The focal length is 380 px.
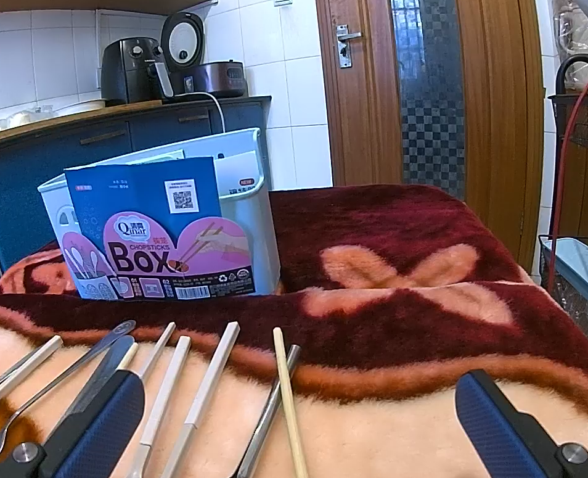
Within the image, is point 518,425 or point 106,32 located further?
point 106,32

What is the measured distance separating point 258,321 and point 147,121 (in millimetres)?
951

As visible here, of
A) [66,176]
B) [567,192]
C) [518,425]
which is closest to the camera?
[518,425]

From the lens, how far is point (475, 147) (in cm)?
129.4

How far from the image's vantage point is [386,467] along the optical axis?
4.93 inches

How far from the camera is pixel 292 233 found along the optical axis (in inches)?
15.69

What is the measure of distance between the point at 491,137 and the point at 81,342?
1.43 metres

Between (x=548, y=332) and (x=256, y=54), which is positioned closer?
(x=548, y=332)

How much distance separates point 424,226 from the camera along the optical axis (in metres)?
0.37

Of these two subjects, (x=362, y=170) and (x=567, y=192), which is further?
(x=362, y=170)

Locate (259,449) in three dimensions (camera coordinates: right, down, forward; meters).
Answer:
(-0.015, 0.087, 0.139)

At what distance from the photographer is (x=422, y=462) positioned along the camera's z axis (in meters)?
0.12

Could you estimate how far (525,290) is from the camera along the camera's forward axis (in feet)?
0.77

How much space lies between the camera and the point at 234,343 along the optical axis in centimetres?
21.9

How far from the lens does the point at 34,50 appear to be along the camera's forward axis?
1.03 metres

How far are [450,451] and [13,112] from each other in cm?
146.9

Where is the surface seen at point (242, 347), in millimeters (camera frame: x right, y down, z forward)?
(-30, 64, 215)

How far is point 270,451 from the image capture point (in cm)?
14.0

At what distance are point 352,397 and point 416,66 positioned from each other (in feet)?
4.59

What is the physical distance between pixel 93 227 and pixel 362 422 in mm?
229

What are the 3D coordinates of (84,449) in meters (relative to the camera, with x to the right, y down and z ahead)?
(-0.047, 0.046, 0.065)

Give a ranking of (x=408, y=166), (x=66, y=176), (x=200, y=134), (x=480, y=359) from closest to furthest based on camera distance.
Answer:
(x=480, y=359), (x=66, y=176), (x=200, y=134), (x=408, y=166)

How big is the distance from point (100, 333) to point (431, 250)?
281 mm
